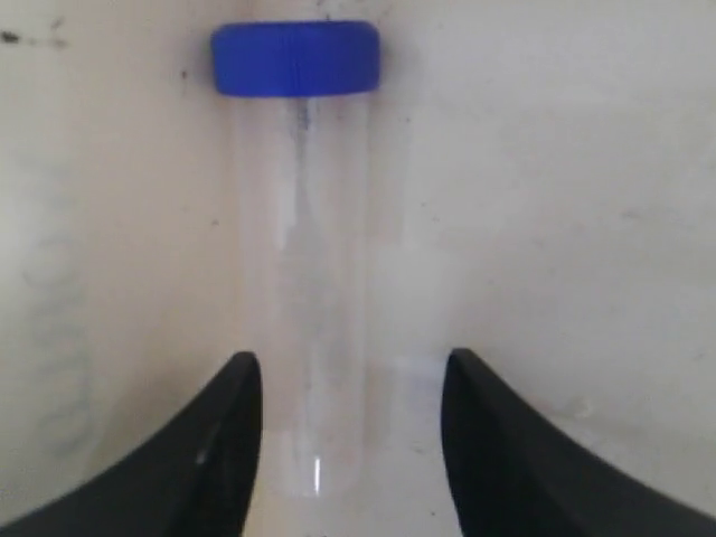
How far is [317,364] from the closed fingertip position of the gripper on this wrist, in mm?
25

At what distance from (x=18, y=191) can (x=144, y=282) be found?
31 mm

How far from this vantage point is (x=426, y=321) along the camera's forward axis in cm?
13.6

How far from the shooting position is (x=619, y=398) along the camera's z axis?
0.12 meters

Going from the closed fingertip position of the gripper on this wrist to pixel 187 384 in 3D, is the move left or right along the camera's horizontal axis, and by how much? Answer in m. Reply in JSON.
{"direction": "left", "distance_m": 0.037}

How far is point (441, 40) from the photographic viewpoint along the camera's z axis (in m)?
0.12

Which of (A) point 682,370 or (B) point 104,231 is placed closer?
(B) point 104,231

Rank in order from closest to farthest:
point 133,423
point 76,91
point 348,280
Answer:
point 76,91
point 133,423
point 348,280

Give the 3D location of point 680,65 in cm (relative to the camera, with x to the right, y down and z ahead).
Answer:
(6.3, -3.5, 10.8)

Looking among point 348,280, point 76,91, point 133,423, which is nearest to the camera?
point 76,91

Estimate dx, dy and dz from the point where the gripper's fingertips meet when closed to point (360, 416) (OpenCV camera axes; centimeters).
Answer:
(0.2, 1.4, 2.7)

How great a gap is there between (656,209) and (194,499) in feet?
0.33

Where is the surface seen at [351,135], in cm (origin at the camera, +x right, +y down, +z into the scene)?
(-0.1, -2.5, 12.7)

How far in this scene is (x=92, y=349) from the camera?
99 millimetres

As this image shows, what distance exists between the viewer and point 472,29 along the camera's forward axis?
0.12 metres

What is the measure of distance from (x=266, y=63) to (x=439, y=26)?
41mm

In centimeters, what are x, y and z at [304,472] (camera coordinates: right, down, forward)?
(-1.4, 6.2, 15.2)

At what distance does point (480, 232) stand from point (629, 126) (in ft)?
0.12

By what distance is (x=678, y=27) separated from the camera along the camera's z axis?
106 millimetres

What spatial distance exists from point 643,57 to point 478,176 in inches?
1.54

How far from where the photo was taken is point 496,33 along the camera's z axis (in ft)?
0.38

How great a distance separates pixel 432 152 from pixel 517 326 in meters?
0.04

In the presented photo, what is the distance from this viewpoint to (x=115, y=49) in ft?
0.31

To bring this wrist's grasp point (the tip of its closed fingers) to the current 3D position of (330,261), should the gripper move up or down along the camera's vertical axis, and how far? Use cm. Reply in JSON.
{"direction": "up", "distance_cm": 2.8}

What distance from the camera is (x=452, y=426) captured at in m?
0.12

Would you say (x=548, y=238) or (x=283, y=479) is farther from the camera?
(x=283, y=479)

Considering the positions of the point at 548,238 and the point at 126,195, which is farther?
the point at 548,238
